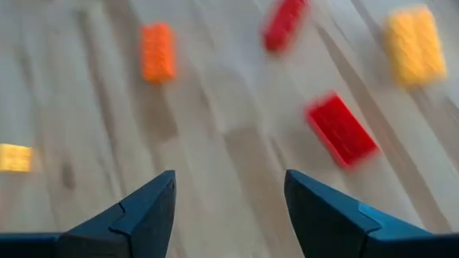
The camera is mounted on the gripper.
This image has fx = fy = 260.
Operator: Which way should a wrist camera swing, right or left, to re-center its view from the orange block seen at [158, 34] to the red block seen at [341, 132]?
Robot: right
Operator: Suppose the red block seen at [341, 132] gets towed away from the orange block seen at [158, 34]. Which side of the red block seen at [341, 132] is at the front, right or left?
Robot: right
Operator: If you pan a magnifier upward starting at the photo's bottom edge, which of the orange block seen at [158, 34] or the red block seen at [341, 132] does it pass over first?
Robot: the red block
